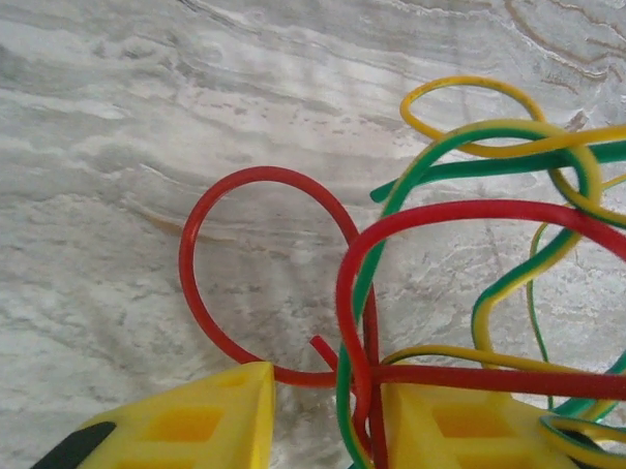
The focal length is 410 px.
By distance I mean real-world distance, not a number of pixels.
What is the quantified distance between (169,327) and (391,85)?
92 mm

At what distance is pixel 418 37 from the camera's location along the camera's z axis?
12.3 centimetres

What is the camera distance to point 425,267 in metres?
0.12

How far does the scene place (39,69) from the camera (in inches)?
3.56

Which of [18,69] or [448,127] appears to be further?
[448,127]

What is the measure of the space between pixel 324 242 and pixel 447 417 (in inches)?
2.23

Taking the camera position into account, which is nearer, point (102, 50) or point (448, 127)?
point (102, 50)

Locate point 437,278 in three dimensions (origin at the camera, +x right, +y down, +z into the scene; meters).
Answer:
(0.039, 0.014, 0.126)

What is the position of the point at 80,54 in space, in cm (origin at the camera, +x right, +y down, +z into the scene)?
(-5.4, -4.2, 9.3)

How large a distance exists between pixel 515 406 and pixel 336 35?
0.10 m

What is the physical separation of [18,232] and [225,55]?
0.210ft

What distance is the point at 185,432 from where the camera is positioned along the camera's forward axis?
0.240 feet

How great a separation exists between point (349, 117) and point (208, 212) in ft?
0.16

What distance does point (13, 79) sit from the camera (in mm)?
89

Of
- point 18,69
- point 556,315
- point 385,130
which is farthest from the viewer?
point 556,315

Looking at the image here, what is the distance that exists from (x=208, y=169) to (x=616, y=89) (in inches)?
6.16

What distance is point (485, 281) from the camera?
5.22 inches

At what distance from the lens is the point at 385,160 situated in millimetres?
120

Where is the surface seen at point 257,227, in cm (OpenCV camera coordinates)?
(-1.5, -0.2, 10.7)

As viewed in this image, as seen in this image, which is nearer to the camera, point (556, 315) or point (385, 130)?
point (385, 130)

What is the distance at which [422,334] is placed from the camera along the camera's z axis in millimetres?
125

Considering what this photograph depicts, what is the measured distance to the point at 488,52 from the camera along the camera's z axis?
0.13 meters

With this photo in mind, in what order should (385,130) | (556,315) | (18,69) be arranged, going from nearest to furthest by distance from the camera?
1. (18,69)
2. (385,130)
3. (556,315)
